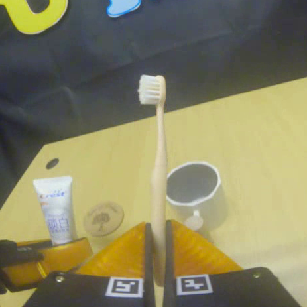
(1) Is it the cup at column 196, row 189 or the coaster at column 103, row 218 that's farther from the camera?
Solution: The coaster.
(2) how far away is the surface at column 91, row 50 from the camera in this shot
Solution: 60.8 cm.
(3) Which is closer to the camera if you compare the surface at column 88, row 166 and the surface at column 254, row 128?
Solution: The surface at column 254, row 128.
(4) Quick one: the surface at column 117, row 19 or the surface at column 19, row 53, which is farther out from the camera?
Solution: The surface at column 19, row 53.
